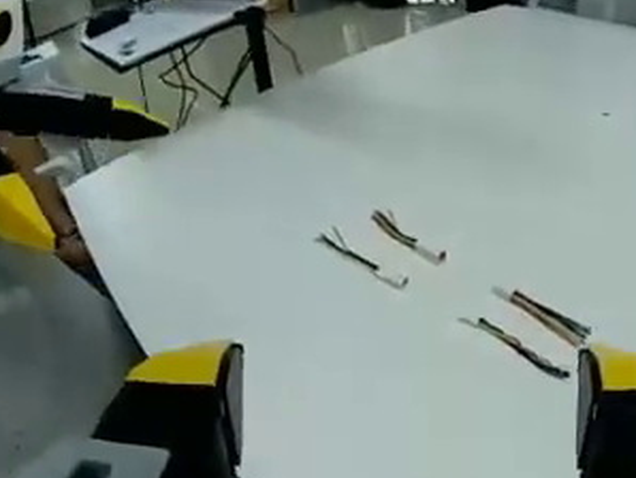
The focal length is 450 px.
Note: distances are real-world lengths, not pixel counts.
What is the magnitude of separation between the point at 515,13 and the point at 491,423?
1117 mm

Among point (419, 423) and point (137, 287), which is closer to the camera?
point (419, 423)

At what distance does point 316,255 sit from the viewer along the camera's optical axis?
1.291 feet

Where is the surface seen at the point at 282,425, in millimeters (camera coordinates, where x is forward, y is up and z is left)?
(271, -119, 26)

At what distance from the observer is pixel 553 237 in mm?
352

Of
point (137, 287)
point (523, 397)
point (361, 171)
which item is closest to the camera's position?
point (523, 397)

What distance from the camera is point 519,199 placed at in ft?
1.314

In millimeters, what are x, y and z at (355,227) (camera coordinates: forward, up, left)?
(414, 11, -34)

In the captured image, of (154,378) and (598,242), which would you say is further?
(598,242)

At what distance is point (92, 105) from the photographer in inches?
11.18

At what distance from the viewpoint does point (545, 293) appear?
1.015 feet

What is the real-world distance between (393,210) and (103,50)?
53.8cm

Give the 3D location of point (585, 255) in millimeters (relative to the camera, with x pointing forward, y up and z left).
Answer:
(328, -21, -218)

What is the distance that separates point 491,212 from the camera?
15.58 inches

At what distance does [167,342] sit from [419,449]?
0.663ft

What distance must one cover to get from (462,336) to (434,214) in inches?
5.63

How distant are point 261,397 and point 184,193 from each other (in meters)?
0.290

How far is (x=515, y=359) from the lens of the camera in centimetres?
27.4

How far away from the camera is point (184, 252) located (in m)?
0.423

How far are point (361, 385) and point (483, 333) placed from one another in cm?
9.1

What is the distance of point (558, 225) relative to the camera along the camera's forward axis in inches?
14.29

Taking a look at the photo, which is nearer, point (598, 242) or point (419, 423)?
point (419, 423)

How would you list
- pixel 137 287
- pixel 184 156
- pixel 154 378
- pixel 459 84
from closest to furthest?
pixel 154 378
pixel 137 287
pixel 184 156
pixel 459 84
